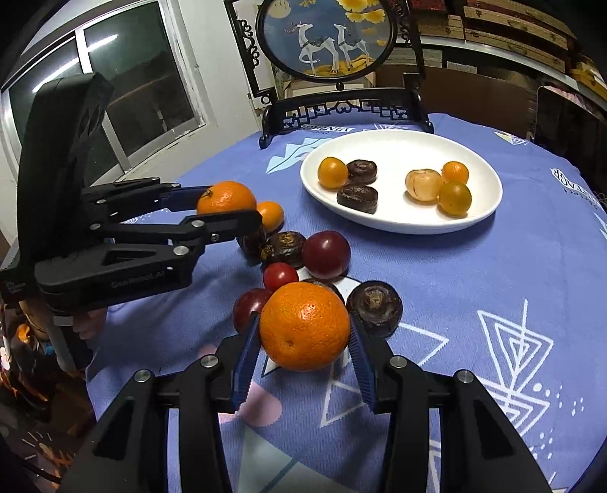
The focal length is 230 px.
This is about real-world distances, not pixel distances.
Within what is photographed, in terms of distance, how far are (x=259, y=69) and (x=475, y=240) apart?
1.640m

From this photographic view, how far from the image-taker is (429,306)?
0.158 metres

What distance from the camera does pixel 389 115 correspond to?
448 mm

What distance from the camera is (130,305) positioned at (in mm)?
220

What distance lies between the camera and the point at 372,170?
26.3 centimetres

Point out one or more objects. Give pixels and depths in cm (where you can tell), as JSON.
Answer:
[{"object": "red tomato", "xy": [280, 275], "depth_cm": 18.0}, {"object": "window", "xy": [125, 94]}]

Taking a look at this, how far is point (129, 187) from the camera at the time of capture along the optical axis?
0.134 metres

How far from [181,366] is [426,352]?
0.620 feet

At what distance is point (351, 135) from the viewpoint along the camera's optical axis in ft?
1.098

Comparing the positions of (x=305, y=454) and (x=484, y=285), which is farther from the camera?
(x=484, y=285)

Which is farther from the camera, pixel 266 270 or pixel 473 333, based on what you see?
pixel 266 270

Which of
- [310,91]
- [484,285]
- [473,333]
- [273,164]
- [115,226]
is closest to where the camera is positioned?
[115,226]

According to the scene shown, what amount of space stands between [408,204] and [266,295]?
0.179 m

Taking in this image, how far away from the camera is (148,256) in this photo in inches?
3.43

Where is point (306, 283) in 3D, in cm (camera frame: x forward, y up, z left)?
(11.5, -1.2, -0.1)

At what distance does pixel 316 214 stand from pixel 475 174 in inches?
8.77

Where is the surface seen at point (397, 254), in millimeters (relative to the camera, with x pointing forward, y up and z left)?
(200, 4, -83)

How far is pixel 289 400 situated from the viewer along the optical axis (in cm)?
13.3
